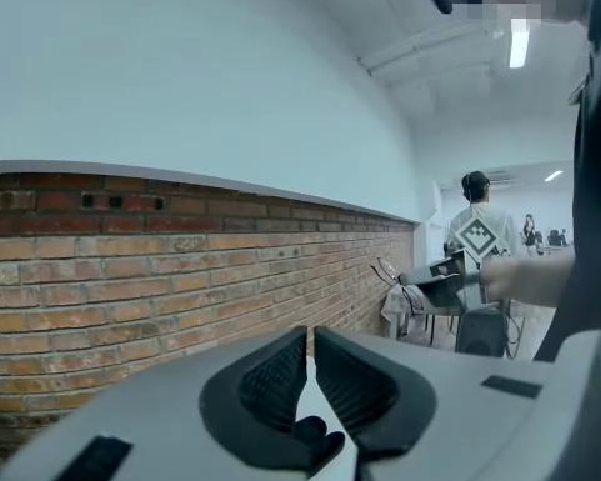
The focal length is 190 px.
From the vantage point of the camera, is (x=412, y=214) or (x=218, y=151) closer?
(x=218, y=151)

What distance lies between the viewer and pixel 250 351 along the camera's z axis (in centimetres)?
8.1

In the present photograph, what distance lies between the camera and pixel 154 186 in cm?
44.8

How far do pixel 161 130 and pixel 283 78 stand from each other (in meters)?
0.544

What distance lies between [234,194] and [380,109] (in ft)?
5.597

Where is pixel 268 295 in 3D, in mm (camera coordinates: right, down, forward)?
(-129, 219, 727)

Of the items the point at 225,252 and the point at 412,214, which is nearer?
the point at 225,252

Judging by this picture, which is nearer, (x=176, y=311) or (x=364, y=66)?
(x=176, y=311)

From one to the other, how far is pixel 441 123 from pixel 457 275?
3314 mm

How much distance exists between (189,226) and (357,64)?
186.3cm

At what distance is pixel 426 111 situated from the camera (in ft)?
7.328

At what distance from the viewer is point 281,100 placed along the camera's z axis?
1.996 ft

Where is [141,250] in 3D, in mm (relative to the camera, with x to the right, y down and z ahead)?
(-432, 30, 426)

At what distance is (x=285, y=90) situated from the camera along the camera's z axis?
2.043 feet

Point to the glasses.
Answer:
(387, 271)

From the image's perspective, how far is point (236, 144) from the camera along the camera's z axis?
48.7 cm

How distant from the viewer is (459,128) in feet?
6.743

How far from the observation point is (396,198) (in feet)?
5.132
